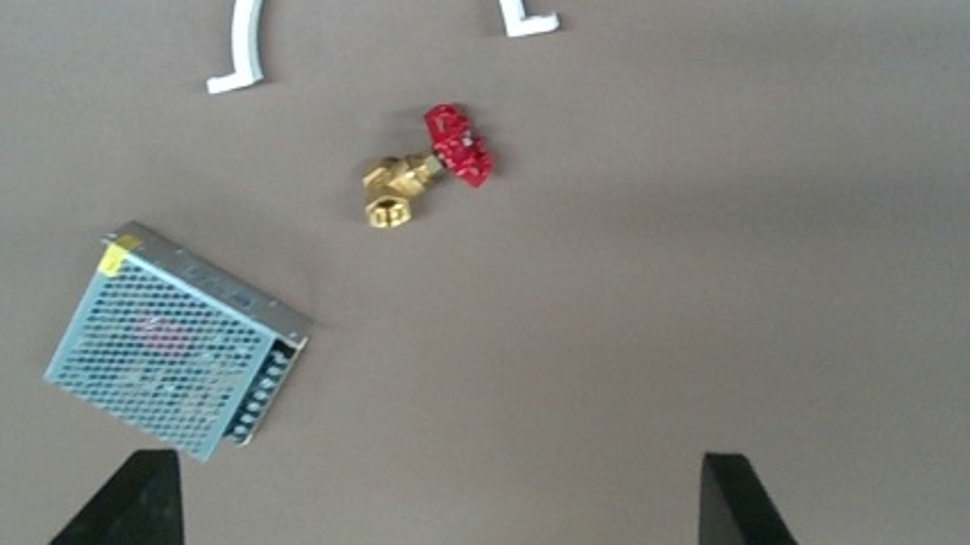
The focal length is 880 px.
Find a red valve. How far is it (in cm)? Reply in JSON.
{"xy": [460, 148], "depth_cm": 48.1}
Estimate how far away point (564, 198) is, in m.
0.529
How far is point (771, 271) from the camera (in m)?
0.535
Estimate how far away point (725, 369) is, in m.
0.550
